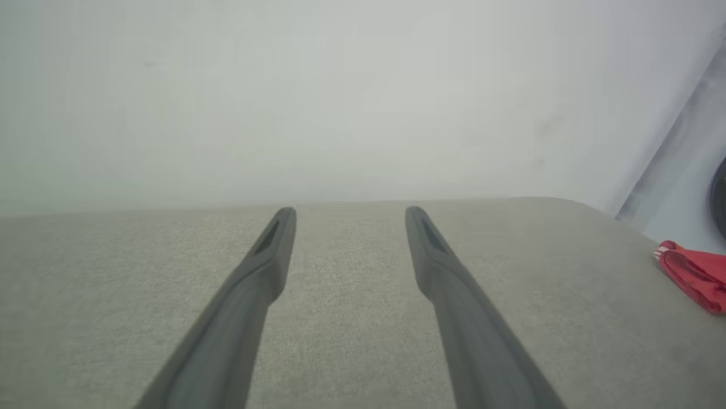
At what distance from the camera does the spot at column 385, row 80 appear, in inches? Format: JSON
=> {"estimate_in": 20.3}
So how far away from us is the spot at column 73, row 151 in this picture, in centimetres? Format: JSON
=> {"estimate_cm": 43.0}
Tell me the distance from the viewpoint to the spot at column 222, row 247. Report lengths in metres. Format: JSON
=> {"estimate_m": 0.302}
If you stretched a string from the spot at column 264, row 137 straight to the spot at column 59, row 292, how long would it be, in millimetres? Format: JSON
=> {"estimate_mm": 346}
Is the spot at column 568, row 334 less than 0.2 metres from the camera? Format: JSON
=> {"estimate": false}
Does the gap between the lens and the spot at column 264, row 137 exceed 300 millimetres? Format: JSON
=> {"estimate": true}
